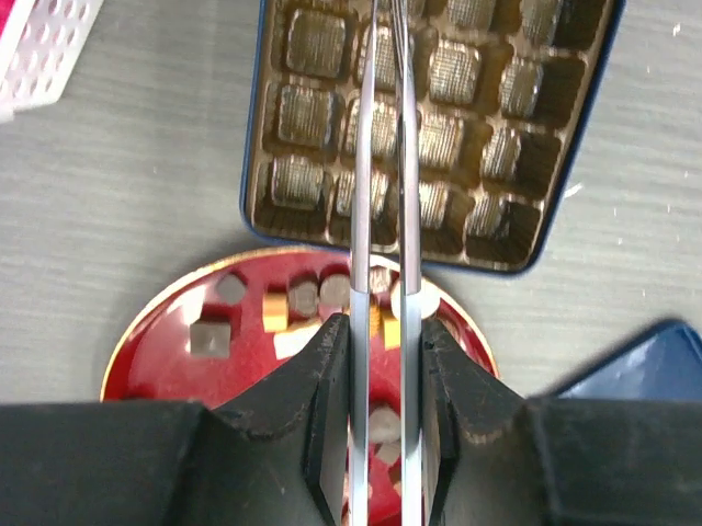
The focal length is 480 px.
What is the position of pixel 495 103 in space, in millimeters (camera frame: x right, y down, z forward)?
(91, -100, 290)

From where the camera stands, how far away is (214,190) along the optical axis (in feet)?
1.059

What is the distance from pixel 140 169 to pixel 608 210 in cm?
32.7

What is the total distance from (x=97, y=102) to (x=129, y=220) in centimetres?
7.5

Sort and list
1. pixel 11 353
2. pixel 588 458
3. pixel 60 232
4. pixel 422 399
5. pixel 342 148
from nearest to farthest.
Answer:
pixel 588 458 < pixel 422 399 < pixel 342 148 < pixel 60 232 < pixel 11 353

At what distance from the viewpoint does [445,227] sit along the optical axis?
1.049 ft

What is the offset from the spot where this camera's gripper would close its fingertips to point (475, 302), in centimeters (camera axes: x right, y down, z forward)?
(8.7, 1.2, 21.2)

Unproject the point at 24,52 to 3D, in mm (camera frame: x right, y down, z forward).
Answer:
(-154, -100, 237)

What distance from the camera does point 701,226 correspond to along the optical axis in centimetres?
34.4

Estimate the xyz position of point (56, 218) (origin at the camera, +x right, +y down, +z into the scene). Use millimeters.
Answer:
(-193, -29, 326)

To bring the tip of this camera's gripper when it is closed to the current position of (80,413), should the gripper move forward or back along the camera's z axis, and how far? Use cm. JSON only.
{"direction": "back", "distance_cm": 11.4}

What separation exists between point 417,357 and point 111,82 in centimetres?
27.3

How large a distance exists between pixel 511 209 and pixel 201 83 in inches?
8.51

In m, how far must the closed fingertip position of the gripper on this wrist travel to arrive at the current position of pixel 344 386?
0.033

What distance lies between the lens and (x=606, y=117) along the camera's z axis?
1.023 feet

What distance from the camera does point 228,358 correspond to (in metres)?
0.369

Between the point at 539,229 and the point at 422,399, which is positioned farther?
the point at 539,229

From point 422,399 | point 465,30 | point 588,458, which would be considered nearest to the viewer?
point 588,458

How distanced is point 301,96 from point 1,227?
21.5cm

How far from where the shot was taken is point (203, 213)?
328 millimetres

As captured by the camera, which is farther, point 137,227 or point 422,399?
point 137,227

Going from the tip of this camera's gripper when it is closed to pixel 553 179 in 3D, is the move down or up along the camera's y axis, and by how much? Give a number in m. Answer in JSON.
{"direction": "up", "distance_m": 0.069}

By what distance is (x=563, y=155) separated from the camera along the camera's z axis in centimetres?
27.1

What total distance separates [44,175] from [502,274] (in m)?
0.297

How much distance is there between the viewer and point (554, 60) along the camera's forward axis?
263 mm

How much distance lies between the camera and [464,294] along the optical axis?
14.10 inches

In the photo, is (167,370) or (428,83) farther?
(167,370)
